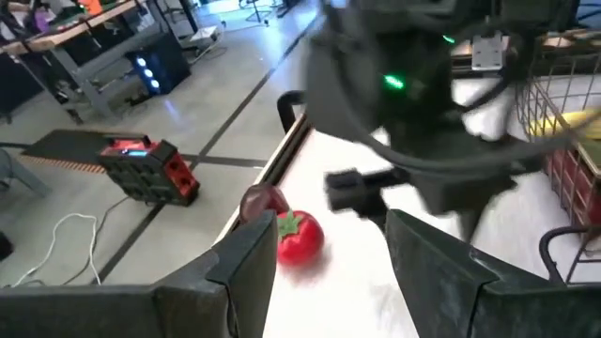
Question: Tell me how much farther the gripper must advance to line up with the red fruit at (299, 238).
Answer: 200 millimetres

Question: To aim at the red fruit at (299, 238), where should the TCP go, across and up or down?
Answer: 16 millimetres left, 131 millimetres down

